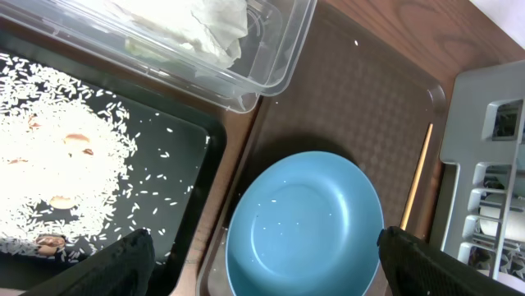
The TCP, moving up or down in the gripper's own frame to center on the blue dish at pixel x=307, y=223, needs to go 0.162 m down.
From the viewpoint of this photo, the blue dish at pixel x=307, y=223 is 0.339 m away.
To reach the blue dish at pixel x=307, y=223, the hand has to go right.
